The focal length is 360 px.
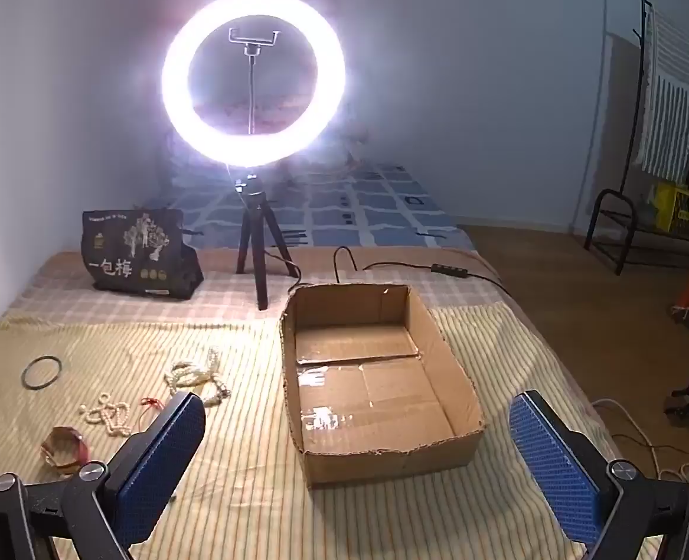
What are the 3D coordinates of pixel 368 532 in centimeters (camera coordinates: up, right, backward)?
(-21.0, 1.8, -25.1)

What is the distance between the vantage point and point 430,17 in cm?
136.8

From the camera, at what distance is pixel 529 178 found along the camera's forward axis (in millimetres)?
1776

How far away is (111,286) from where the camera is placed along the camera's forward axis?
563 millimetres

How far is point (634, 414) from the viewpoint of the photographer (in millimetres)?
716

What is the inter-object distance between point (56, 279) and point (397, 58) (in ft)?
5.274

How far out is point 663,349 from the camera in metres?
0.956

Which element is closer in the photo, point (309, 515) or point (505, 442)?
point (309, 515)

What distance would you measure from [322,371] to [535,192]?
1.882 metres

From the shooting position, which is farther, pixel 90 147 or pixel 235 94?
pixel 90 147

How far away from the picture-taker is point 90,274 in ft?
2.016

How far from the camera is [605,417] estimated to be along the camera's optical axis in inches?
28.38

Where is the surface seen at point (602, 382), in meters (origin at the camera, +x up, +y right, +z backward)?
(-0.301, 0.763, -0.850)

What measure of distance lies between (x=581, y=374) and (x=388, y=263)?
722 millimetres

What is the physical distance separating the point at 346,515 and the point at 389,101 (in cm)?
169.8

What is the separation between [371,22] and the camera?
1.384 metres

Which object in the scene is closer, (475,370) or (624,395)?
(475,370)

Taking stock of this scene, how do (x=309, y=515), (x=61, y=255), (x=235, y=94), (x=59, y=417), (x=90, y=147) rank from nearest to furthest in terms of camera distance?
(x=309, y=515) < (x=59, y=417) < (x=235, y=94) < (x=61, y=255) < (x=90, y=147)

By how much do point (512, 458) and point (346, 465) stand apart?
0.179 metres

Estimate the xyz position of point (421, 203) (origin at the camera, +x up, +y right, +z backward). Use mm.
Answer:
(249, 250, -1148)

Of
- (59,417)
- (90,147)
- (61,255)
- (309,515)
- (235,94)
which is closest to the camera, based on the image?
(309,515)

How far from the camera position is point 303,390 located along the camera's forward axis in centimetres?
39.5

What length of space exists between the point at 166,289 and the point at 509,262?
143.0 centimetres
